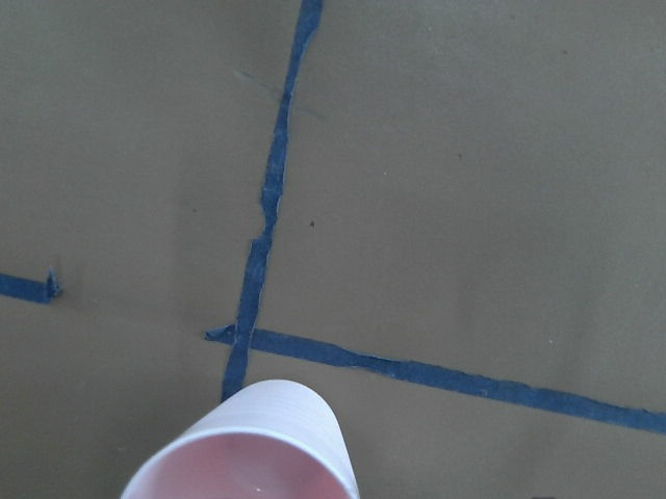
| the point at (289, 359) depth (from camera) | 8.7 inches |
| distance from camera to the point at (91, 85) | 8.7 inches |
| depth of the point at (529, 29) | 8.5 inches |
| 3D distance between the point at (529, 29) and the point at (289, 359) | 7.3 inches |
